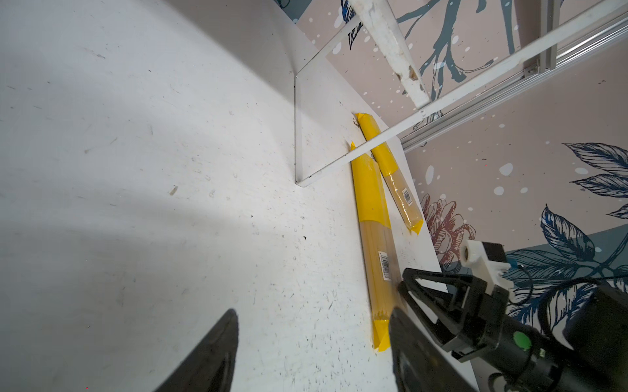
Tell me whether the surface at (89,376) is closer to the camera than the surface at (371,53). Yes
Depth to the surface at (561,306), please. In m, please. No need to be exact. 0.49 meters
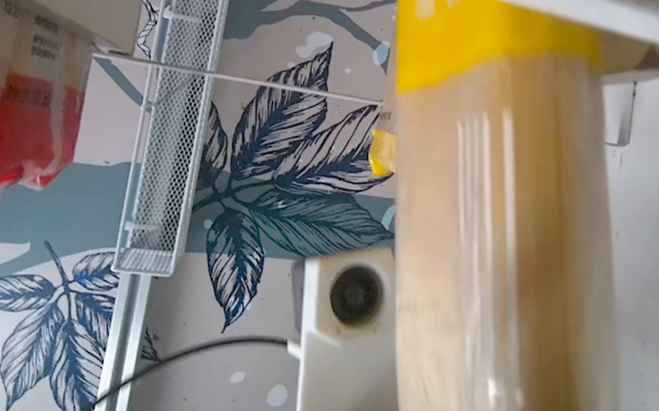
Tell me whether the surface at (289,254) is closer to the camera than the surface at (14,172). No
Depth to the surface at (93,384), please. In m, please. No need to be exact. 0.73 meters
